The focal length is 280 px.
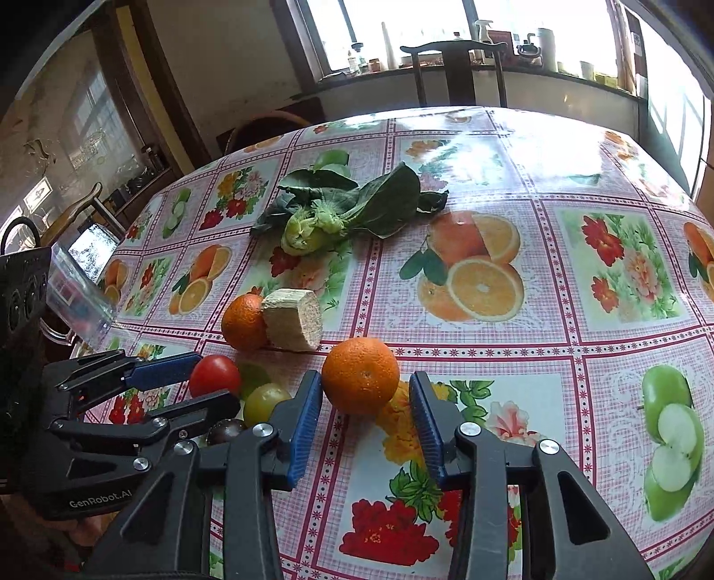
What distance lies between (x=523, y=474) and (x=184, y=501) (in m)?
0.094

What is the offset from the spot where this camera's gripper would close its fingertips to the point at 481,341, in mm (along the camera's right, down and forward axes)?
(60, -18, 5)

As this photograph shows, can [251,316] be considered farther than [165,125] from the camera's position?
No

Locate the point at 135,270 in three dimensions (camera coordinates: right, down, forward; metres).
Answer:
(-0.352, -0.056, 0.310)

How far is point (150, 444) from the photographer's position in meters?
0.079

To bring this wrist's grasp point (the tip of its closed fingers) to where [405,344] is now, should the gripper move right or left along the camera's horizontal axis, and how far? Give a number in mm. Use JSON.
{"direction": "right", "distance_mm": 21}

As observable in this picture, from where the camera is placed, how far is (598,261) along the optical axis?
131 millimetres

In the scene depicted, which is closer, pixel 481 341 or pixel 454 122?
pixel 481 341

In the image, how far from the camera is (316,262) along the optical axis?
203 mm

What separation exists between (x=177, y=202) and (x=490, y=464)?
46.5 cm

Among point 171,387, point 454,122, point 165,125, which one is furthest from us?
point 165,125

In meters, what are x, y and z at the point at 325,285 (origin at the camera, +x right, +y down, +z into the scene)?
(-0.026, -0.015, 0.187)

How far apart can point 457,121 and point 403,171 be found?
5.99 inches

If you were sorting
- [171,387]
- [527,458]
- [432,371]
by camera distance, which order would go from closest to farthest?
[527,458]
[432,371]
[171,387]

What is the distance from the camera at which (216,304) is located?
0.681 feet

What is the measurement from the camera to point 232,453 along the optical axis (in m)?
0.065

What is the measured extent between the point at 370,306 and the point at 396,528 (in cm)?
12.4

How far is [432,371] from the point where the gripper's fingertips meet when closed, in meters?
0.033

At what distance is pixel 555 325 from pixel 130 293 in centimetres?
47.8

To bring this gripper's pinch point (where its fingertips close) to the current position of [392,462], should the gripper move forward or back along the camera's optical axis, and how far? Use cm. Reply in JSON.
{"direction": "back", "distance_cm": 2.1}

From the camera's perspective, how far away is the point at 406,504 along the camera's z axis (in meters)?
0.095

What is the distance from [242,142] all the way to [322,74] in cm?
67.5

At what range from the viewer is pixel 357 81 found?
1.030 metres

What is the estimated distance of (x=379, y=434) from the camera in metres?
0.119

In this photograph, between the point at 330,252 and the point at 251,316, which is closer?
the point at 251,316

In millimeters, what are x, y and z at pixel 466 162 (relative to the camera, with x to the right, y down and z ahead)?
(93, -132, 214)

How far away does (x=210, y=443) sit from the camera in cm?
11.2
